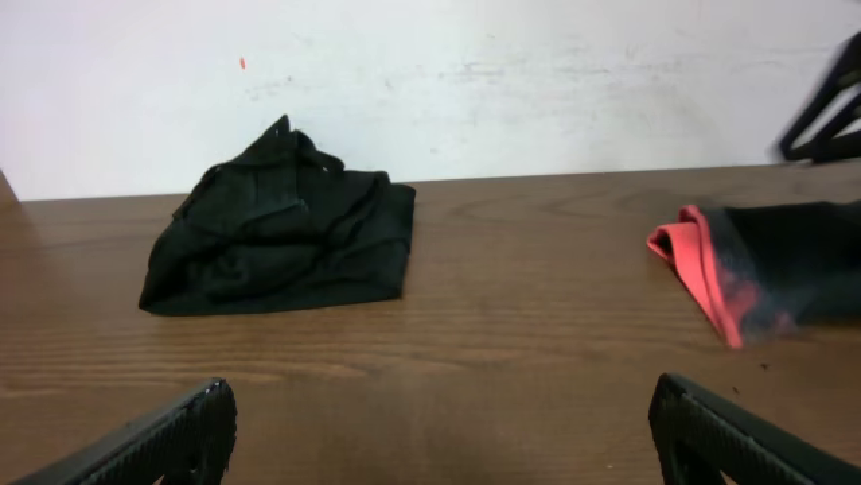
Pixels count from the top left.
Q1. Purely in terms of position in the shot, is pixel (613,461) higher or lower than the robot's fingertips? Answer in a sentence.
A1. In the shot, pixel (613,461) appears lower than the robot's fingertips.

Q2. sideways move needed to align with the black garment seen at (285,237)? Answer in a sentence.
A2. To be in line with the black garment seen at (285,237), the fingertips should slide 12.8 cm left.

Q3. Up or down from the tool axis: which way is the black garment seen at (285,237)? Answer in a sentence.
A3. In the gripper frame, pointing straight at the black garment seen at (285,237) requires the gripper to move down.

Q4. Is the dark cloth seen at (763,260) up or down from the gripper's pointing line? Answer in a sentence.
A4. In the gripper's own frame, the vertical direction toward the dark cloth seen at (763,260) is down.

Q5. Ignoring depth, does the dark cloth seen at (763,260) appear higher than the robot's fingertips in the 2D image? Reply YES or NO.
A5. YES.

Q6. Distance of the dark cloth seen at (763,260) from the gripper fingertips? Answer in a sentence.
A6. The gap from the gripper tips to the dark cloth seen at (763,260) is around 39.9 cm.

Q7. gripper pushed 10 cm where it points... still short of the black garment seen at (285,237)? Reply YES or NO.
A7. YES

